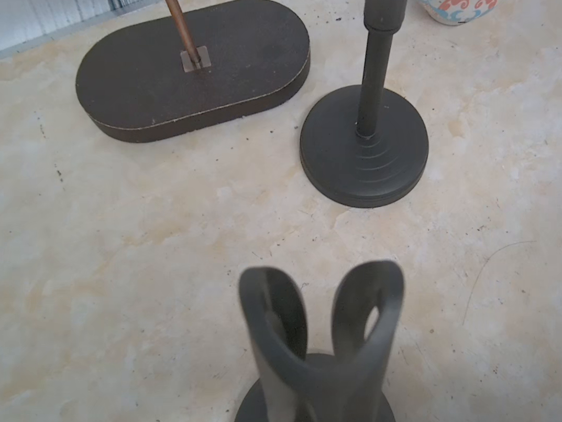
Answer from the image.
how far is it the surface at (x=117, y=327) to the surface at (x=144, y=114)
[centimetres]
approximately 17.3 centimetres
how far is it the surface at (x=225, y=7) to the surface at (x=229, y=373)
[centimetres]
approximately 32.8 centimetres
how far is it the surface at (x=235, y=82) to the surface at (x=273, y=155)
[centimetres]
approximately 7.3 centimetres
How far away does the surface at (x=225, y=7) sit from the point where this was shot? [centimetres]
approximately 38.7 centimetres
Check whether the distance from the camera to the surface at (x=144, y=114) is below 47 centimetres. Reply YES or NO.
YES
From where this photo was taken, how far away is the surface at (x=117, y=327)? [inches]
approximately 10.8 inches
